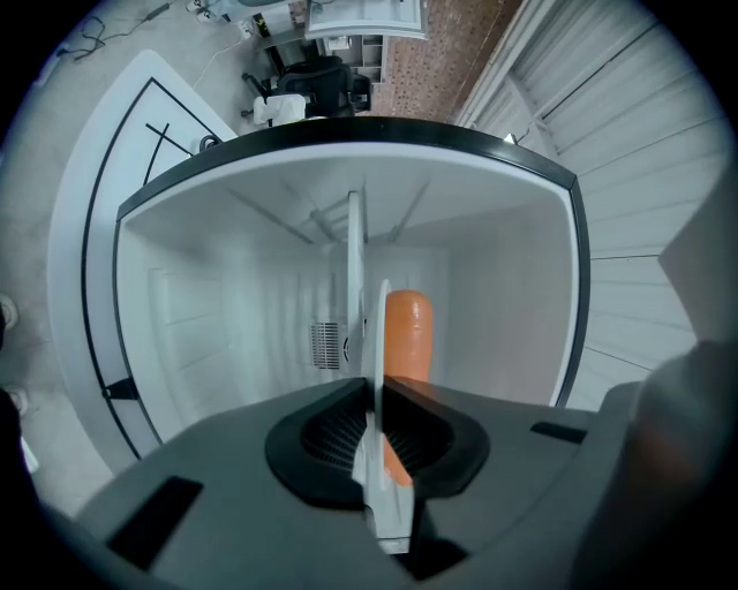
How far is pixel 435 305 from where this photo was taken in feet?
0.93

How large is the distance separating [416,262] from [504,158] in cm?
20.7

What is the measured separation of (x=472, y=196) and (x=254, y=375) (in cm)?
42.8

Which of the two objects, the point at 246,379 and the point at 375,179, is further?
the point at 246,379

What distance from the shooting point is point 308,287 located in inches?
11.11

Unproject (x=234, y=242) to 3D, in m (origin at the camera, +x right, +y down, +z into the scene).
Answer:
(-0.171, -0.064, 0.183)

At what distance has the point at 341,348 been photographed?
0.29m

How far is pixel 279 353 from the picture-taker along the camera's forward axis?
29.2 centimetres

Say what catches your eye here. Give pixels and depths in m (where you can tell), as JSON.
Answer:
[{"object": "plate", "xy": [377, 327]}, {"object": "fridge", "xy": [230, 310], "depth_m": 0.266}]

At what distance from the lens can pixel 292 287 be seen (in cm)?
28.2

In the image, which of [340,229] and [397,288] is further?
[397,288]

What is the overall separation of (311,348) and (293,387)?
0.318 feet

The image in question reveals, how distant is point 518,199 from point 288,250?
0.30 meters

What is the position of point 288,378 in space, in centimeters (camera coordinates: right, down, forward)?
(-15.5, 16.3, 29.5)

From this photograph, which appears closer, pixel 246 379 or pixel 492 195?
pixel 492 195

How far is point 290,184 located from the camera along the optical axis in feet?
0.32

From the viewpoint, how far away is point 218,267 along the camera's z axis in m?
0.24

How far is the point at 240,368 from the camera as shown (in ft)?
0.91
